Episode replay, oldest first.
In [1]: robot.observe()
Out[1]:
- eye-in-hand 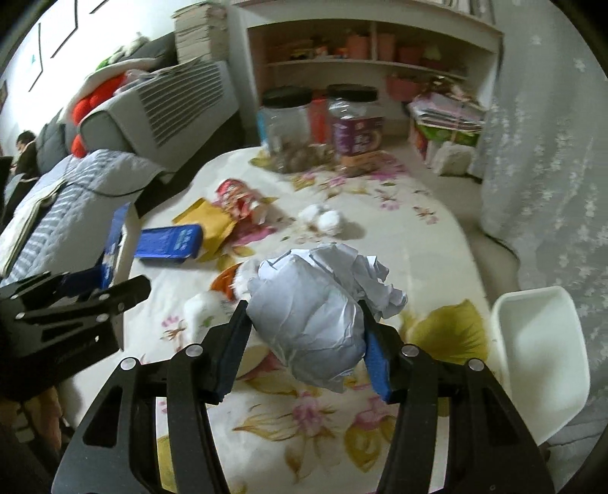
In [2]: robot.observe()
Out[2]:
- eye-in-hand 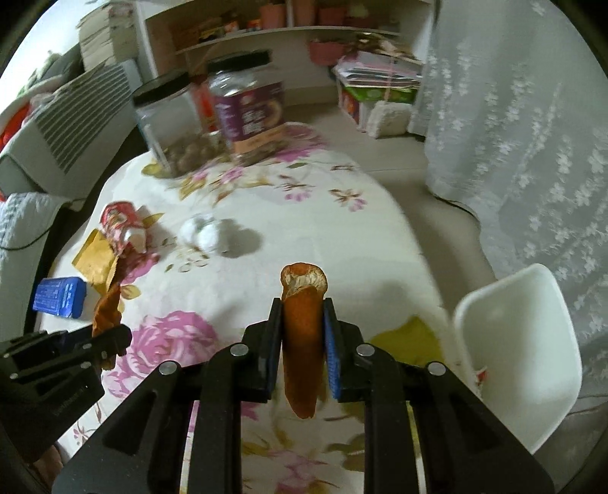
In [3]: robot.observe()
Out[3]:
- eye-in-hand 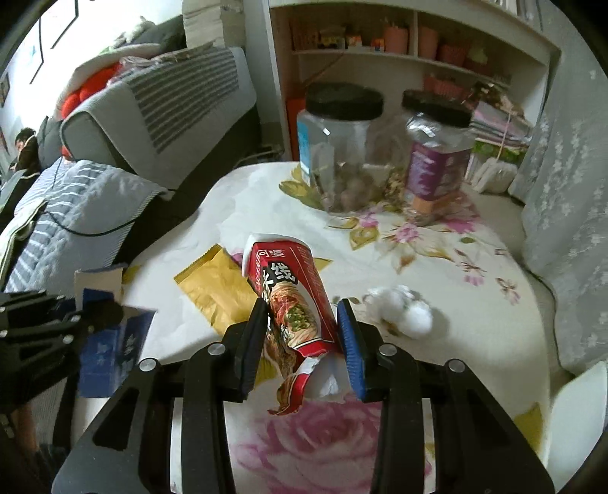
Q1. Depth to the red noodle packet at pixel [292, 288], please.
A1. 4.5in.

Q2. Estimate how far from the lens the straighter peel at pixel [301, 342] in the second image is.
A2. 4.1in.

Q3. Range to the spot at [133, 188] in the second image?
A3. 12.7in.

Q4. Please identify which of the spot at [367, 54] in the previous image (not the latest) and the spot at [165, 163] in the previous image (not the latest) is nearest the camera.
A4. The spot at [165, 163] in the previous image (not the latest).

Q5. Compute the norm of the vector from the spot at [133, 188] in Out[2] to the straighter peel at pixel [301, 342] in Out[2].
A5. 15.8in.

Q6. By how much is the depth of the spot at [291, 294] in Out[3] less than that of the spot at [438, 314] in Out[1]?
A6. 4.7in.

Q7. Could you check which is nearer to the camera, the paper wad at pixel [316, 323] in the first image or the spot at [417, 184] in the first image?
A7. The paper wad at pixel [316, 323] in the first image.

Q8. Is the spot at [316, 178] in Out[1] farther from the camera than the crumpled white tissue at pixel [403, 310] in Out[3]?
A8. Yes.

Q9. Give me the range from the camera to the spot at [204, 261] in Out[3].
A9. 11.1in.

